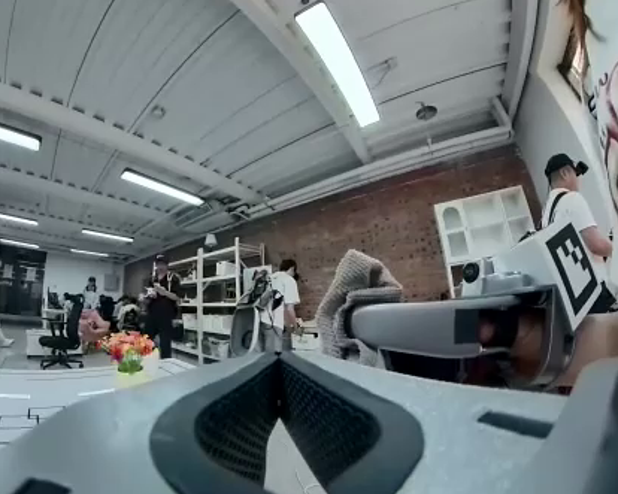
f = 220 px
Find the pot. Give the pixel, then the depth in feet. Write 'skip' for anything that's not in the picture. column 129, row 379, 1.5 feet
How far apart are the surface at column 256, row 99 and the surface at column 220, row 205 in real space, point to point? 7.5 feet
Given the surface at column 153, row 75 and the surface at column 412, row 182, return the one farther from the camera. the surface at column 412, row 182
